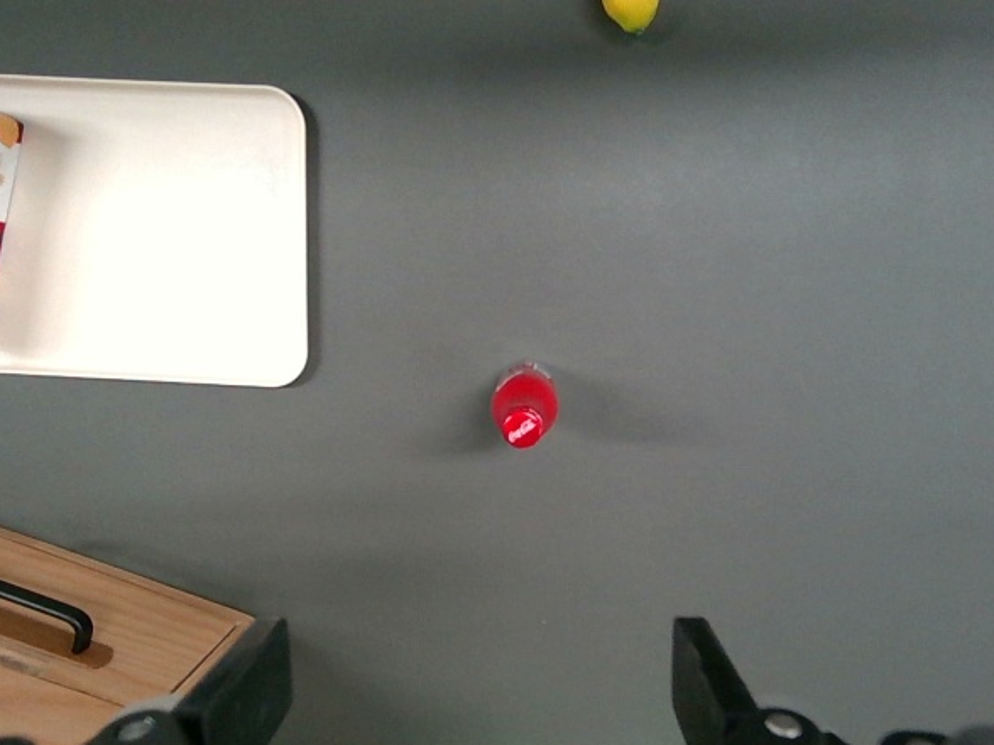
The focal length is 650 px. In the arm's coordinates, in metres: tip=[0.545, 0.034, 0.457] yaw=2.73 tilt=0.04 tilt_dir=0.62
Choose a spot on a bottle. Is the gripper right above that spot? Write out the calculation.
Bottle: pixel (524, 407)
Where the gripper would land: (513, 406)
Error right in the picture ≈ 0.008 m
Error up in the picture ≈ -0.001 m
Picture right, in the arm's axes = (cos(yaw), sin(yaw)) = (cos(2.73), sin(2.73)) = (-0.916, 0.400)
Picture up, in the arm's axes = (-sin(yaw), cos(yaw)) = (-0.400, -0.916)
Move = error right × picture right + error up × picture up = 0.008 × (-0.916, 0.400) + (-0.001) × (-0.400, -0.916) = (-0.007, 0.004) m
Goal = tip + move = (0.545, 0.034) + (-0.007, 0.004) = (0.538, 0.038) m
Distance to move = √((-0.007)² + 0.004²) = 0.008 m
Lined up (within 0.02 m)? 0.008 < 0.02, so yes
